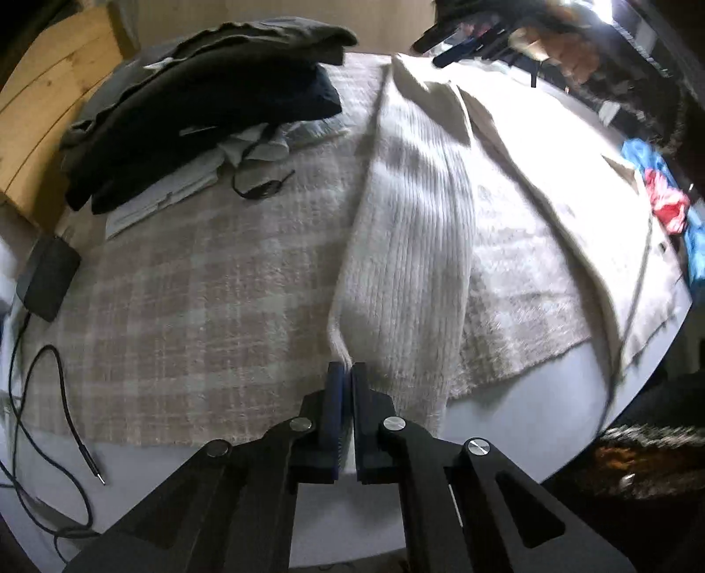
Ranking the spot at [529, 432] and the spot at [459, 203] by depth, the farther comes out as the spot at [459, 203].
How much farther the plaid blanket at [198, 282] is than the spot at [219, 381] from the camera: 24 millimeters.
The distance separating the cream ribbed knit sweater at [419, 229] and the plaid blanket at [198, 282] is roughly 150 millimeters.
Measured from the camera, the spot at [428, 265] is 154 millimeters away.
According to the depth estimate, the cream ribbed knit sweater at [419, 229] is 164 millimeters from the camera.
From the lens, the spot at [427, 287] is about 147 millimeters away.
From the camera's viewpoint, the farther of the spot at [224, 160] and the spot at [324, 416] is the spot at [224, 160].
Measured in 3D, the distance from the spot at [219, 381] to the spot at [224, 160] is 183 millimeters.
